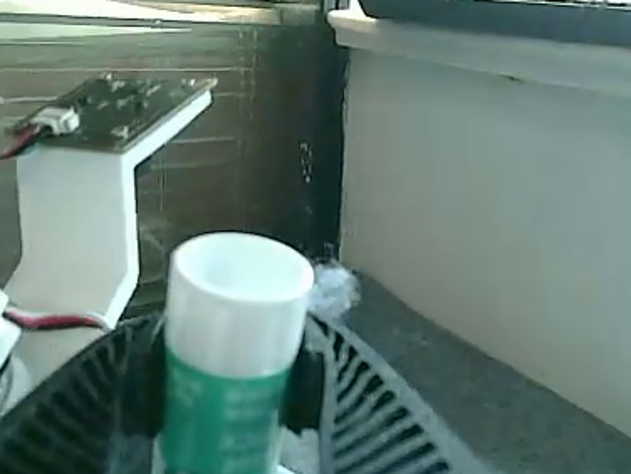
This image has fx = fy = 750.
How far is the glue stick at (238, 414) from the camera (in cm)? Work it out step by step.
True size ≈ 1.7 cm
Opposite edges: (164, 408), (281, 419)
Size in pixels = √((281 − 164)² + (419 − 408)²) = 118 px
Depth = focal length × true size ÷ size in pixels = 750 × 1.7 ÷ 118 = 10.8 cm
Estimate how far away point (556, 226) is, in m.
0.570
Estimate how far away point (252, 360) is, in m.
0.106
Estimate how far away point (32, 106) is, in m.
0.659
